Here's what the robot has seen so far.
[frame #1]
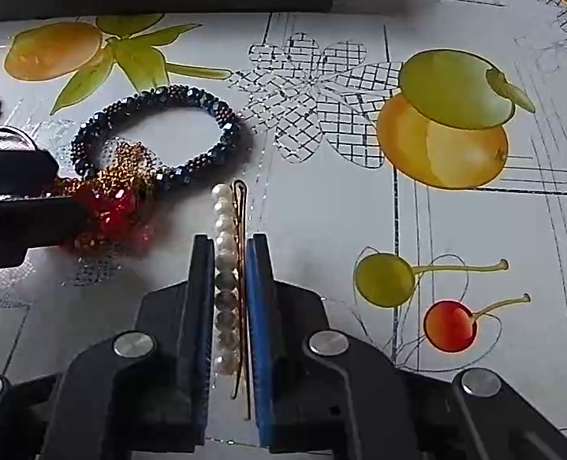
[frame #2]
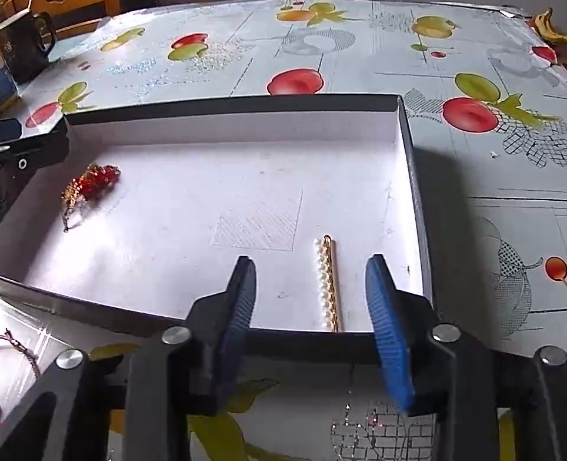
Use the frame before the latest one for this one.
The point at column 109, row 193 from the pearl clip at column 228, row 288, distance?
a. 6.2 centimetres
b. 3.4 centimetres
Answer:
a.
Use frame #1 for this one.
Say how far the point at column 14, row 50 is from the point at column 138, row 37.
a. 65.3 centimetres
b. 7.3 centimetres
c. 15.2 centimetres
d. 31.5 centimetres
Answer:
b.
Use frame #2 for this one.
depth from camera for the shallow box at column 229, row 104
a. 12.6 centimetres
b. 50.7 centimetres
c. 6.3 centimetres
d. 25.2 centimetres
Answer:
d.
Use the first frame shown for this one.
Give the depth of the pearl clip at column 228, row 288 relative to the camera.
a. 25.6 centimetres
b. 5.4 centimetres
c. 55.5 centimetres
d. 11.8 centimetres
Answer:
d.
